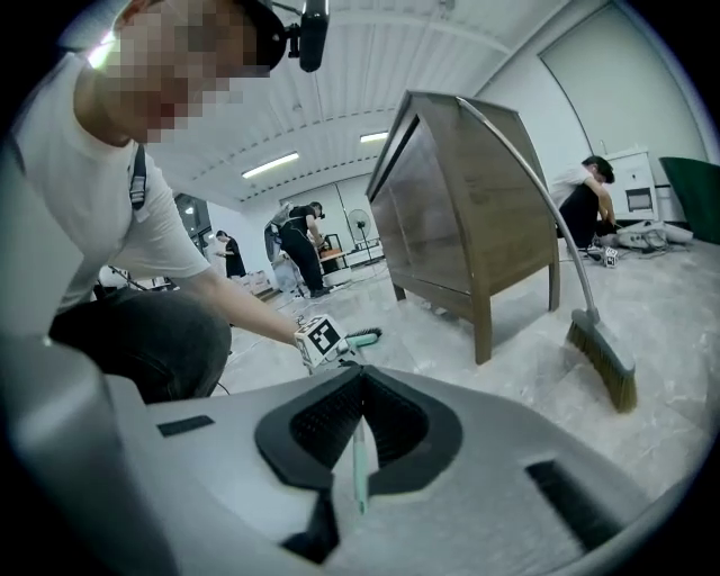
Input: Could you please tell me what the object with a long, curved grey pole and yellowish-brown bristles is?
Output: It is a broom.
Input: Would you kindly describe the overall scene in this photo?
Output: Several people are working in a bright indoor room with white walls and a shiny, pale floor. In the foreground, a person in a white T-shirt crouches near a brown wooden piece of furniture on legs, which has a cleaning tool leaning against it. The view is framed by the grey and black jaws of a gripper.
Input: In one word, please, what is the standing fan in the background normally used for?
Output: Cooling
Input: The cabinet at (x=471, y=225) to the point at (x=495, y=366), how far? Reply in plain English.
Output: Between the cabinet at (x=471, y=225) and the point at (x=495, y=366), the distance is 398 millimetres.
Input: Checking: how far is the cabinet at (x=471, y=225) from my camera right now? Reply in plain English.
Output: The distance from the camera to the cabinet at (x=471, y=225) is 346 millimetres.
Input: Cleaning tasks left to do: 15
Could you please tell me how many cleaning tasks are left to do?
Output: There are 15 cleaning tasks left to do.
